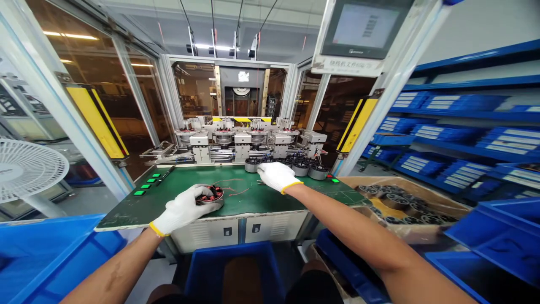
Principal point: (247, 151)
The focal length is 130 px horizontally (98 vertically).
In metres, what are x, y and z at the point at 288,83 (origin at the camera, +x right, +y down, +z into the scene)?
(0.310, -0.683, 1.003)

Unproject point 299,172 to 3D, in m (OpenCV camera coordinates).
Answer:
(0.201, 0.105, 0.507)

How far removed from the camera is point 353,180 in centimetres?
59.8

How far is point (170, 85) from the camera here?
93.0cm

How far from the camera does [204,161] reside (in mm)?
528

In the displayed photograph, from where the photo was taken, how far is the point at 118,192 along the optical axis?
48.7 cm

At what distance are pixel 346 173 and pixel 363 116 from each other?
32.7 centimetres

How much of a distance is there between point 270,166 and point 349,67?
1.415 ft

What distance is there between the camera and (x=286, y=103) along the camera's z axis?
1.088 metres

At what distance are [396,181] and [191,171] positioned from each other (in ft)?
3.092

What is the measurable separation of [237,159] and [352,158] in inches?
18.66

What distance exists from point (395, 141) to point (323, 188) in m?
2.291

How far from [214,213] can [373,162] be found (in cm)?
317.3

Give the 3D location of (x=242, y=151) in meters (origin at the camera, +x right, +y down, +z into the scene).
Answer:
(-0.018, -0.003, 0.516)

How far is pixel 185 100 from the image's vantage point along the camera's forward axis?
6.203m

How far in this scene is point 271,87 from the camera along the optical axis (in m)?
1.448

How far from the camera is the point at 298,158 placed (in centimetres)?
57.2

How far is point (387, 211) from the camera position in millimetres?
531
